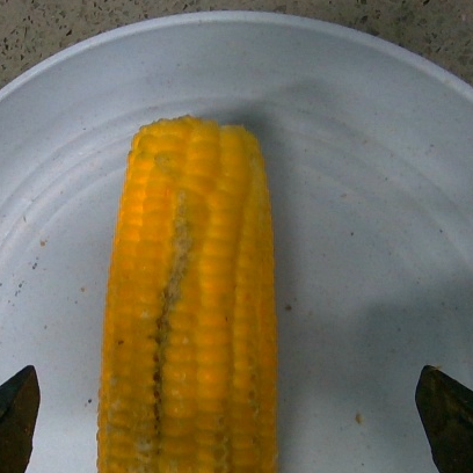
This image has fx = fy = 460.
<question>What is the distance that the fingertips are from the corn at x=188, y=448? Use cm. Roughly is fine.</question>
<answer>2 cm</answer>
